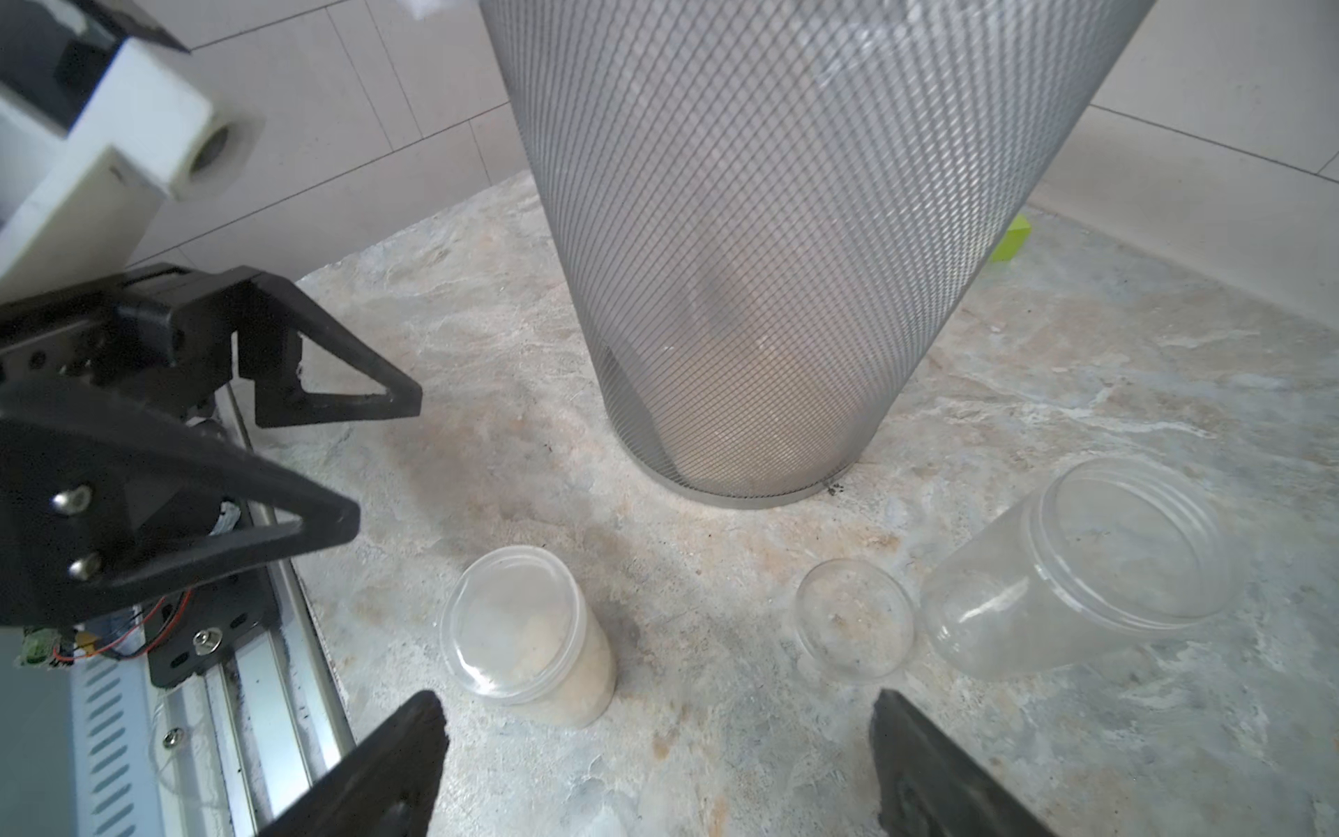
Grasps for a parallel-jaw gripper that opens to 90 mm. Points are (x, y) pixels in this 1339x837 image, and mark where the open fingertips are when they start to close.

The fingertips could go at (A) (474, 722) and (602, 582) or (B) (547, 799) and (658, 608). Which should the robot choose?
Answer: A

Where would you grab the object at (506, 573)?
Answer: [[467, 718], [585, 560]]

